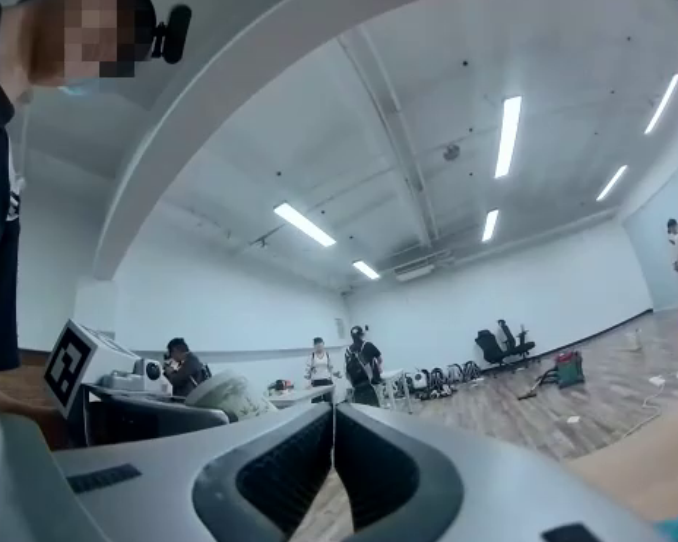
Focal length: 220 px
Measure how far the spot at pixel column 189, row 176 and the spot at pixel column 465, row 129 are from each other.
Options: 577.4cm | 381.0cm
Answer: 381.0cm
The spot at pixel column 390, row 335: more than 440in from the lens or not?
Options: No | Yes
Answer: No
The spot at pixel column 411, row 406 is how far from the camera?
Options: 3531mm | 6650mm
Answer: 3531mm
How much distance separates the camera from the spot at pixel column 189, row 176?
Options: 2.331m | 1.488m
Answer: 2.331m
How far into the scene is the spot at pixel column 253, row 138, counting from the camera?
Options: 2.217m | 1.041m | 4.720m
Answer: 2.217m
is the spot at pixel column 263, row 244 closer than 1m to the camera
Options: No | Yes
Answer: No
